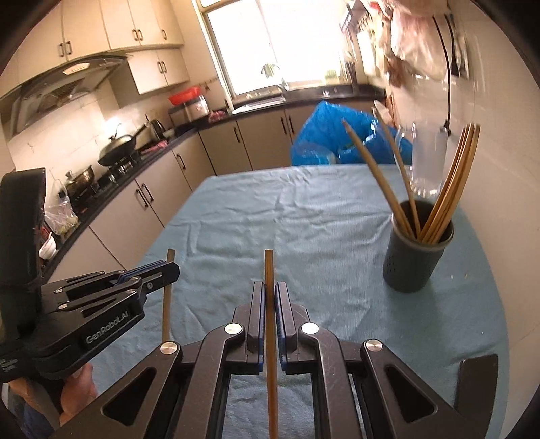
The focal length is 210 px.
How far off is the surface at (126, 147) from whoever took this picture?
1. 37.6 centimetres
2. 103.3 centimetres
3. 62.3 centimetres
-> 2. 103.3 centimetres
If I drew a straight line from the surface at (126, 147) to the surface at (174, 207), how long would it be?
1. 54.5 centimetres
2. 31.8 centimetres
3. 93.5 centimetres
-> 1. 54.5 centimetres
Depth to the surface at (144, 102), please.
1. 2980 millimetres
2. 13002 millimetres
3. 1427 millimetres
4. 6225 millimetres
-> 3. 1427 millimetres
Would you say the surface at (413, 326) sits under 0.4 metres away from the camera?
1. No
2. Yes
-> 2. Yes
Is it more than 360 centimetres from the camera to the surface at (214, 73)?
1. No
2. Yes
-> 1. No
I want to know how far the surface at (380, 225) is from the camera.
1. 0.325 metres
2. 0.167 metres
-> 1. 0.325 metres
